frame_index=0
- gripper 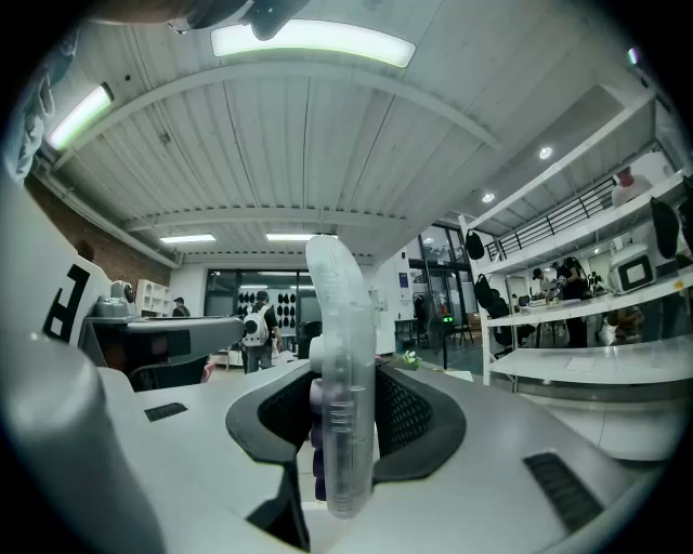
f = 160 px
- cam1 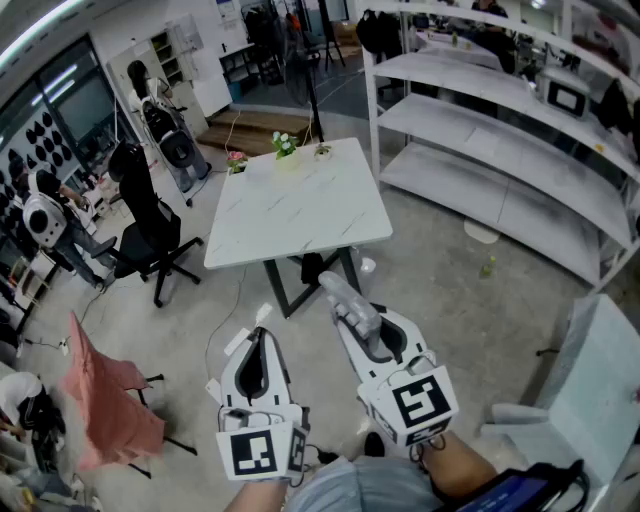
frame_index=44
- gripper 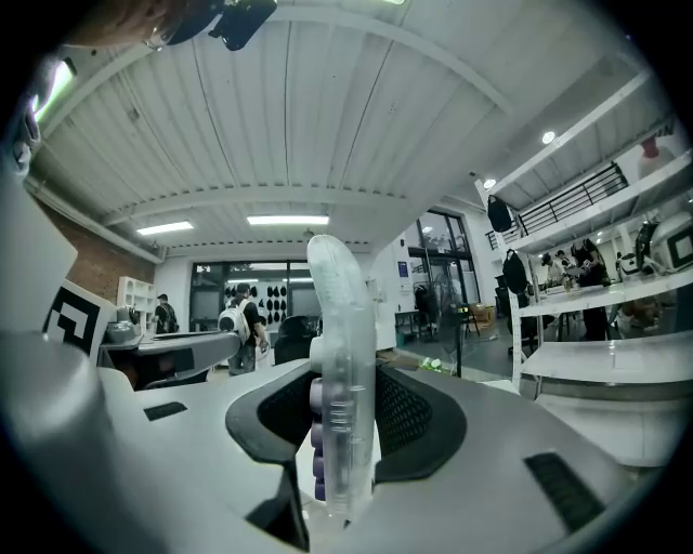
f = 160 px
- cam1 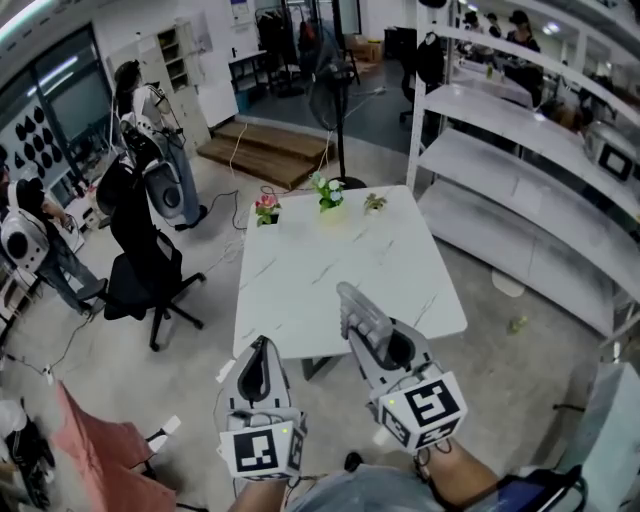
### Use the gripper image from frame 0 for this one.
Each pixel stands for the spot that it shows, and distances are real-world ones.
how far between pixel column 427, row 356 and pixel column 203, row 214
Best guess: 15.7ft.

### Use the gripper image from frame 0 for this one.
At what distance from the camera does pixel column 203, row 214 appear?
Depth: 6.6ft.

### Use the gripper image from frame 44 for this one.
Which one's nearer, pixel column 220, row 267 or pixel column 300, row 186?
That would be pixel column 300, row 186.

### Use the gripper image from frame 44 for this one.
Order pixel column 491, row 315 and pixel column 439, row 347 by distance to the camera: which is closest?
Pixel column 439, row 347, it seems.

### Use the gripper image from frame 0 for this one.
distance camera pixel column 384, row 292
Depth: 13.6ft.

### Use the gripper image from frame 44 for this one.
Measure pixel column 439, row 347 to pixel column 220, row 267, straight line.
Approximately 17.4ft.

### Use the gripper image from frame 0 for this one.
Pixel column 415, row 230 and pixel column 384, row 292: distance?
~6.2ft

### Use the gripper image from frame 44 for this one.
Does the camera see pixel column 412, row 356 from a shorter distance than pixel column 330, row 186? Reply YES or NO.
NO

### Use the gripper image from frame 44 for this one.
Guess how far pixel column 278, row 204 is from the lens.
Around 7.8ft.

